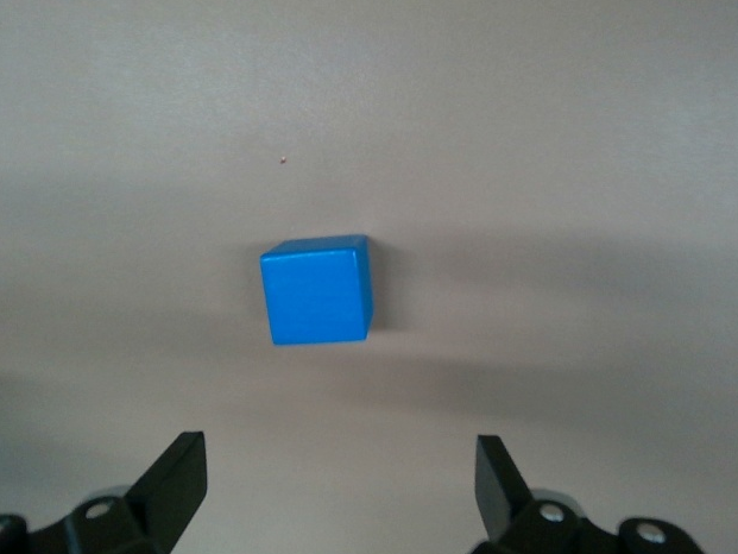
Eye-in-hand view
Question: i need the depth for the point at (237, 370)
Reply in plain English.
Answer: In camera coordinates, the point at (237, 370) has a depth of 30.3 centimeters.

Question: Answer this for the image: the point at (233, 344) closer to the camera than the blue cube? (yes/no)
Answer: No

Question: What distance separates the point at (267, 515) from the camera? Reply in plain English.
Answer: The distance from the camera to the point at (267, 515) comes out to 33.0 centimeters.

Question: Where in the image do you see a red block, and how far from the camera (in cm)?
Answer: This image doesn't seem to have a red block in it.

